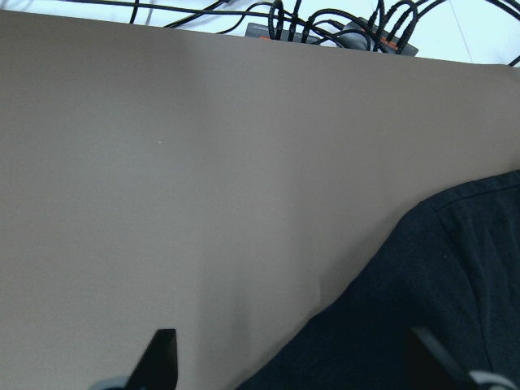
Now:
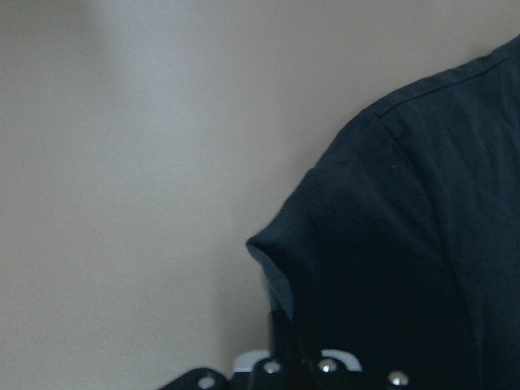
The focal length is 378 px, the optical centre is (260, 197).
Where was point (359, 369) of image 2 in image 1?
out of view
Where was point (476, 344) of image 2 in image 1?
out of view
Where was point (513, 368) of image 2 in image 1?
out of view
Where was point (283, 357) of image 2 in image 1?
on the gripper
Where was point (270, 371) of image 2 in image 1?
out of view
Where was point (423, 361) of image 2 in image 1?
out of view
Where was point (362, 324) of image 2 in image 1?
out of view
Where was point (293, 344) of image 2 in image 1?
out of view
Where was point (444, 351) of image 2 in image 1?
out of view
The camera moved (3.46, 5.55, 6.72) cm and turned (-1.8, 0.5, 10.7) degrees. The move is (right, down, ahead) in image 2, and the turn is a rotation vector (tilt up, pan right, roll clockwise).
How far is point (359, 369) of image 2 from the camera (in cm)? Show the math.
In image 1: out of view, so can't triangulate
Depth ≈ 11.2 cm
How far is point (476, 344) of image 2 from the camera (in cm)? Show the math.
In image 1: out of view, so can't triangulate
Depth ≈ 17.7 cm
